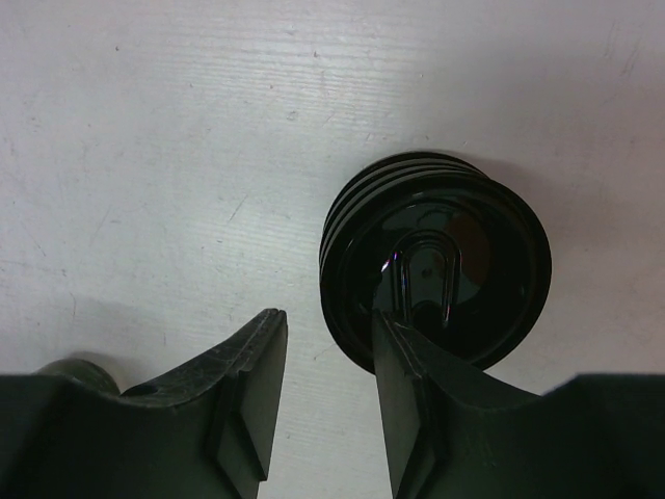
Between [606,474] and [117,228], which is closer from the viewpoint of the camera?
[606,474]

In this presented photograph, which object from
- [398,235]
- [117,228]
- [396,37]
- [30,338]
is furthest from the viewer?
[30,338]

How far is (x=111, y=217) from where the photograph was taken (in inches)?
9.70

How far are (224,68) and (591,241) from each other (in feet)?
0.659

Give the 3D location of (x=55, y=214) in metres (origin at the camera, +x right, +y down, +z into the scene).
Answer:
(-0.172, -0.021, 0.253)

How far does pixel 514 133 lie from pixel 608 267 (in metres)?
0.083

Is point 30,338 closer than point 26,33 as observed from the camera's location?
No

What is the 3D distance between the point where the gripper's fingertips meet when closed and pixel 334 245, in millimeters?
24

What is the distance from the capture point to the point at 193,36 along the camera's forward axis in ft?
0.661

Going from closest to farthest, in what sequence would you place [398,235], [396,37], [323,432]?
[398,235] → [396,37] → [323,432]

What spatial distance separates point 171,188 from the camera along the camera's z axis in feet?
0.761

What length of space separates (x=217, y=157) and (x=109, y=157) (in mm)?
67

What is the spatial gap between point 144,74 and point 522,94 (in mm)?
187

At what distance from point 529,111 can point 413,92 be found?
0.175ft

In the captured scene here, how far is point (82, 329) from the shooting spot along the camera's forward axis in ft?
0.924

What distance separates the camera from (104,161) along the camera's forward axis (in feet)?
0.769

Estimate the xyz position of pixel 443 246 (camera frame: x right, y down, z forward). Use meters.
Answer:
(0.045, 0.000, 0.162)

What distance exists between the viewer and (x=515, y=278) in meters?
0.163

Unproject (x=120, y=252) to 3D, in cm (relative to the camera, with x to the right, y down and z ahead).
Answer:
(-13.1, 0.2, 25.4)

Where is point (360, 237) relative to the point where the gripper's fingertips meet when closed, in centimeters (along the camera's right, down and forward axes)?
(1.5, -2.3, 1.1)

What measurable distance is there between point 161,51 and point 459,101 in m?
0.151

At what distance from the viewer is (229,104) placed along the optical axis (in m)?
0.210

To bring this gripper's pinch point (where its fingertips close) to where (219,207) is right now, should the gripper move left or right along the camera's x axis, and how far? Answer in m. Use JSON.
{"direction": "left", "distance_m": 0.059}

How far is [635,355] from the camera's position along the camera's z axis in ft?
0.701

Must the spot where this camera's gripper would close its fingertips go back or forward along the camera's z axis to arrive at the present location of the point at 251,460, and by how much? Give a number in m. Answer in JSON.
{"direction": "back", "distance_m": 0.059}

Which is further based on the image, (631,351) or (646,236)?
(631,351)

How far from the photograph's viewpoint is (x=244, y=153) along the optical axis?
21.7 centimetres
